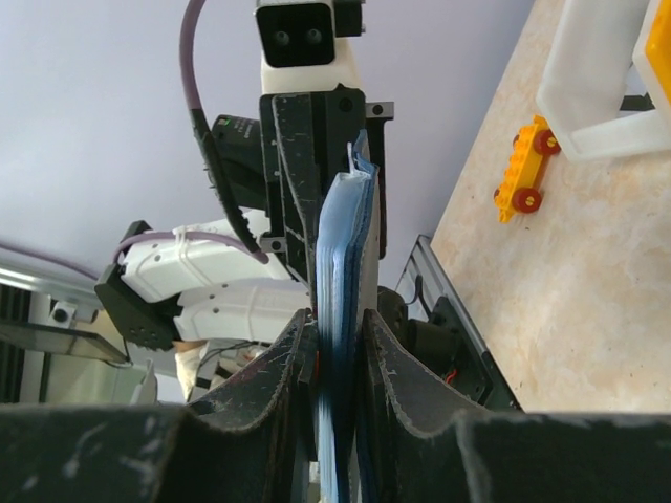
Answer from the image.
1. Say how much deeper the spot at pixel column 58, row 218 sits than the yellow toy car at column 523, row 167. Answer in cm. Tell me briefly.
Estimated 32.4 cm.
2. Estimate how far from the lens the spot at pixel column 216, row 334 is. Answer in cm. Tell me briefly.
Depth: 52.4 cm.
3. Compute the norm of the vector from the yellow toy car at column 523, row 167 to the spot at pixel column 78, row 377. Answer in cm. Tell me briefly.
I'd say 444.5 cm.
4. So how far away from us is the spot at pixel column 596, row 370 in this picture? Answer in cm. Tell me briefly.
Its depth is about 33.5 cm.
5. Estimate, in the real 3D scene, the distance from the spot at pixel column 11, row 336 to the spot at pixel column 562, row 53. Answer in cm. Tell me briefly.
~89.4 cm
6. Find the distance between the spot at pixel column 11, row 336 and the camera. Answer in cm. Tell me briefly.
That's 77.4 cm.
7. Out of the spot at pixel column 36, row 306 and the spot at pixel column 562, row 53, which one is the farther away? Tell me briefly.
Farther: the spot at pixel column 36, row 306
